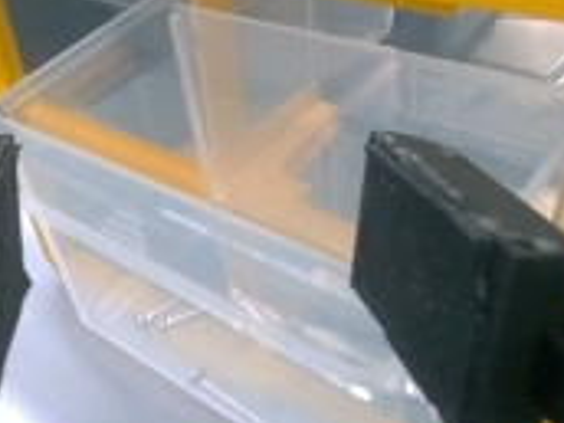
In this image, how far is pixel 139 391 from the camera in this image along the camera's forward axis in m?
0.339

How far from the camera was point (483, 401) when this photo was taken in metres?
0.086

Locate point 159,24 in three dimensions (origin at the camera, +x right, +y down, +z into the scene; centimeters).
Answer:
(-3.6, -5.5, 20.6)

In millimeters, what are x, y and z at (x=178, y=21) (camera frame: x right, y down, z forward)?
(-31, -56, 209)

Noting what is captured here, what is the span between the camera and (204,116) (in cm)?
23.0

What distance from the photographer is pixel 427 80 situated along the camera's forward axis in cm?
19.2

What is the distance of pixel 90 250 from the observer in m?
0.177

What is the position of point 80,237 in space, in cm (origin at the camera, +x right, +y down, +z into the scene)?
(-5.1, 0.7, 17.5)

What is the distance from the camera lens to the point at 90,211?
6.41 inches

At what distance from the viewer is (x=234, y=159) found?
24.1 centimetres

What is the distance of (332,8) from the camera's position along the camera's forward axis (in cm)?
21.7

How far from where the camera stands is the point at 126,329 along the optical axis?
200 millimetres
